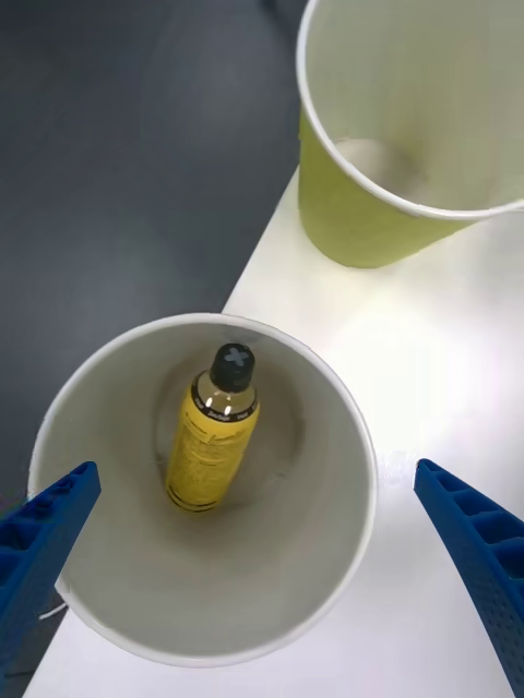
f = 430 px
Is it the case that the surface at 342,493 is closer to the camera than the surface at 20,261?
yes

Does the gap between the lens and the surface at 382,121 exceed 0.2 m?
yes

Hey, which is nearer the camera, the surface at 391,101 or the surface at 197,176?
The surface at 391,101, it seems.

